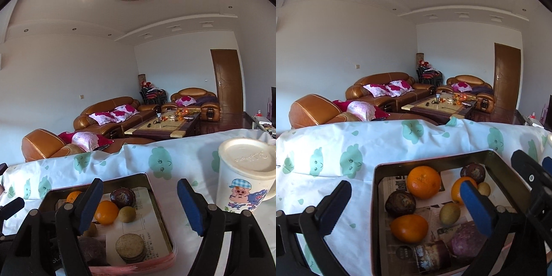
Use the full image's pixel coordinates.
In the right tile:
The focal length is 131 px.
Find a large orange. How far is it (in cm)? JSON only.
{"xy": [424, 181], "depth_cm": 16.3}
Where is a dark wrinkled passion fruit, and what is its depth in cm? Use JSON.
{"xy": [400, 203], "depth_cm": 14.7}
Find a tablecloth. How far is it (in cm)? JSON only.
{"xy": [327, 152], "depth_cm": 23.0}
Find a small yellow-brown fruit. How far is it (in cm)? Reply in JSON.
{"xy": [484, 188], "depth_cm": 15.3}
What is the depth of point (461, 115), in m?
1.319
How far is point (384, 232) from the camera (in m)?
0.132
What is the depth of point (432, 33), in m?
3.100
